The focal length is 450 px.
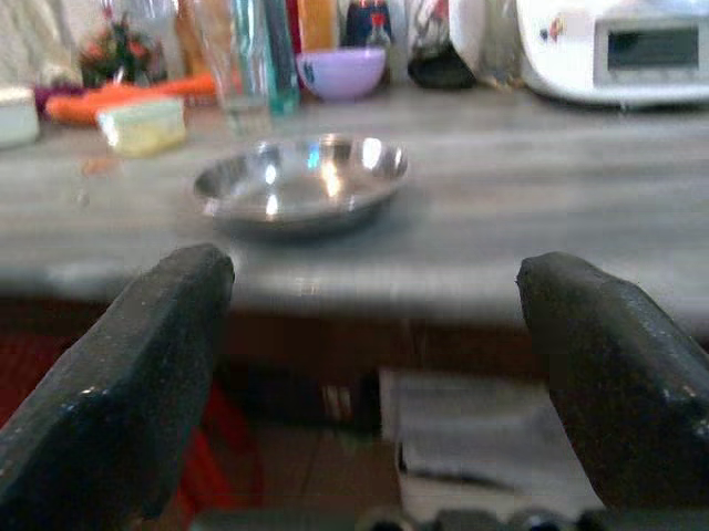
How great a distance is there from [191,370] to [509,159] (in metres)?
0.36

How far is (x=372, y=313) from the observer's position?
0.23 metres

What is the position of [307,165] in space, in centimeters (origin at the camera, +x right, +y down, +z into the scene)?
(-3.5, -7.4, 35.1)

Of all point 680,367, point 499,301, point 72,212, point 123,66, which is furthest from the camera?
point 123,66

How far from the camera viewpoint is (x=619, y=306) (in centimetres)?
7.2

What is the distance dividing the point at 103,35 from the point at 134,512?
88.8 centimetres

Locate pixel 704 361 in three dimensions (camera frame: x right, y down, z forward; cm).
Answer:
(4.9, 1.4, 6.1)

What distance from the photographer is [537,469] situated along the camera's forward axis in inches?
24.58

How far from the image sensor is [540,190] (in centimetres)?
31.4

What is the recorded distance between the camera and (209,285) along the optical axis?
84 millimetres

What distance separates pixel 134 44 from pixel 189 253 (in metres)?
0.83

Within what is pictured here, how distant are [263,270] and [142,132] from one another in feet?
1.08

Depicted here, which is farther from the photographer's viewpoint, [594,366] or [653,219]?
[653,219]

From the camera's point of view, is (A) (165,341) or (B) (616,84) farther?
(B) (616,84)

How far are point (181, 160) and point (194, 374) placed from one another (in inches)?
16.98

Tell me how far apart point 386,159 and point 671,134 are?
288 millimetres

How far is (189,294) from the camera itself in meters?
0.08

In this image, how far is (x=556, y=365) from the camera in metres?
0.09

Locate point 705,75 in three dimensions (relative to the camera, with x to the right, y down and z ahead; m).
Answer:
(0.370, -0.193, 0.468)

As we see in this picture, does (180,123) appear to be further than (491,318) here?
Yes

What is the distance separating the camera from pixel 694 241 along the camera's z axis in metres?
0.23

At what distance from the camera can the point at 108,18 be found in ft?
2.72

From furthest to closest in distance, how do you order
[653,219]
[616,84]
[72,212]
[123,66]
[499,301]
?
[123,66], [616,84], [72,212], [653,219], [499,301]
